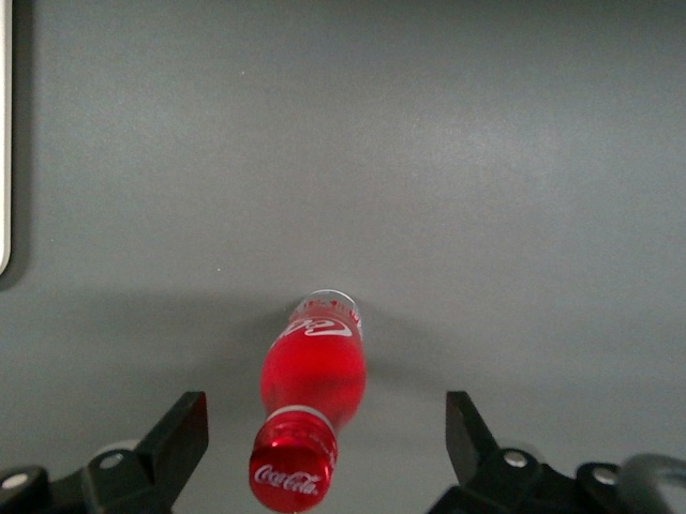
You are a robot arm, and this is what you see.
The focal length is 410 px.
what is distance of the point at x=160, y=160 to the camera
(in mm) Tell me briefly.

Maybe 298 millimetres.

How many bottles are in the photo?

There is one bottle.

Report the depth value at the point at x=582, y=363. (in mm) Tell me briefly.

Roughly 313 millimetres.

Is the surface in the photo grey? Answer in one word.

Yes

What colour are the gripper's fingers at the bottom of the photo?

Black

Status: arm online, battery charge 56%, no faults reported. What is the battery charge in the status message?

The battery charge is 56%.

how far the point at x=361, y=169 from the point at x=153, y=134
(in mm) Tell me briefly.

Roughly 153 millimetres in a straight line.

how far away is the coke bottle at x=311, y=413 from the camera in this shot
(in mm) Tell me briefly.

Maybe 134 millimetres.

